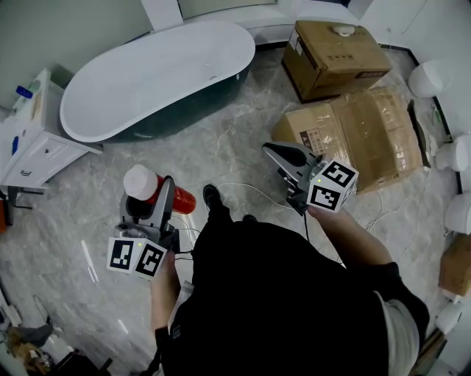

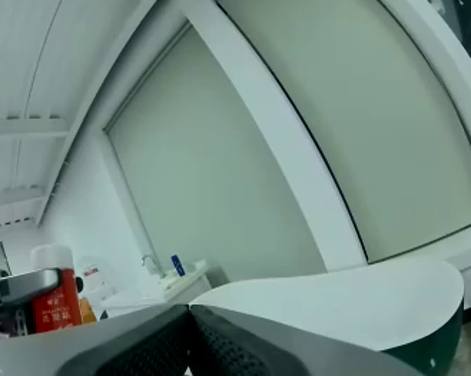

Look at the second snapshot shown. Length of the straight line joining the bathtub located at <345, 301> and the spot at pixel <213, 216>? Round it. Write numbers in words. one hundred three centimetres
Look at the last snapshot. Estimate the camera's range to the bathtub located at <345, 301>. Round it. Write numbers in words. one hundred two centimetres
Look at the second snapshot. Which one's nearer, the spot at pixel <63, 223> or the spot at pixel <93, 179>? the spot at pixel <93, 179>
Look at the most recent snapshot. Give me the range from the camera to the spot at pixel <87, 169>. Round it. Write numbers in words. two hundred nineteen centimetres
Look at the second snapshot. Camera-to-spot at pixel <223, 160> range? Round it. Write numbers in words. one hundred fifty-two centimetres
